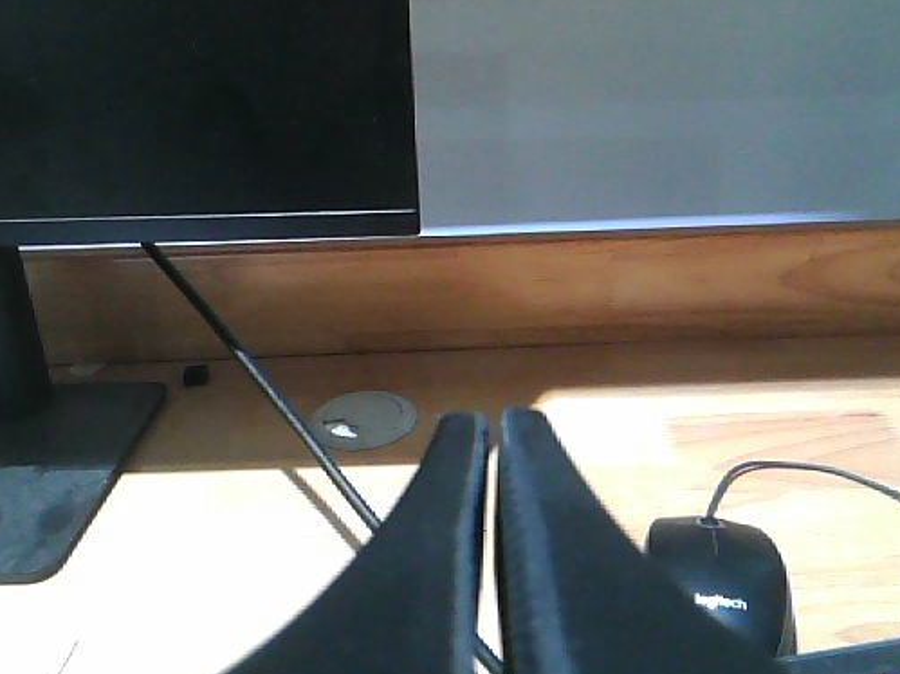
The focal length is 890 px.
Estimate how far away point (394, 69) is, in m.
0.42
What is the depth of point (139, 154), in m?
0.42
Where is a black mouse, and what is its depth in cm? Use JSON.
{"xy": [727, 563], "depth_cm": 39.6}
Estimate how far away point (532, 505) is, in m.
0.09
